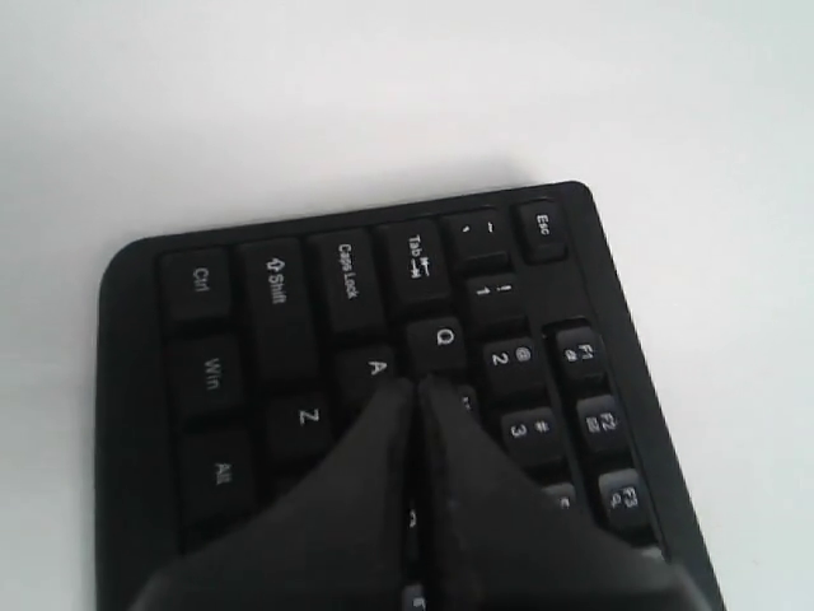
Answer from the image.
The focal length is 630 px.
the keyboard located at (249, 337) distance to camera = 15.9 centimetres.
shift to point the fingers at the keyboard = 4.1 centimetres to the left, 0.4 centimetres up.
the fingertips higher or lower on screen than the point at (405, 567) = Higher.
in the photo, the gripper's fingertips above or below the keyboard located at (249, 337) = Below.
